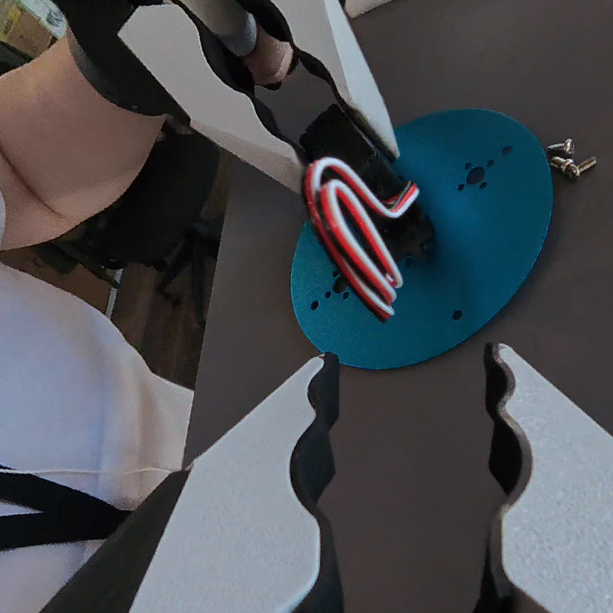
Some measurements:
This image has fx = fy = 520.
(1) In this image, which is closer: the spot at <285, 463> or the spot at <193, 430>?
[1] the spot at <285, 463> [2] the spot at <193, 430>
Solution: 1
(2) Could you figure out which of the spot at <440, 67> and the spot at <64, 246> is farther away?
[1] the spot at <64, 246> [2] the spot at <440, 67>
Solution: 1
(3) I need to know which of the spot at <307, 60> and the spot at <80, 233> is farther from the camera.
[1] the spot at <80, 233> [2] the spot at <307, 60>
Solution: 1
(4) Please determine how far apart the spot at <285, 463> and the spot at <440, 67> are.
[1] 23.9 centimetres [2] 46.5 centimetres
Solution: 1
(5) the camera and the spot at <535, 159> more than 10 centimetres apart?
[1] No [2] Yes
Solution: 2
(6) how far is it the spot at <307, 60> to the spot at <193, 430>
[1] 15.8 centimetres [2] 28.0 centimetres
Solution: 1
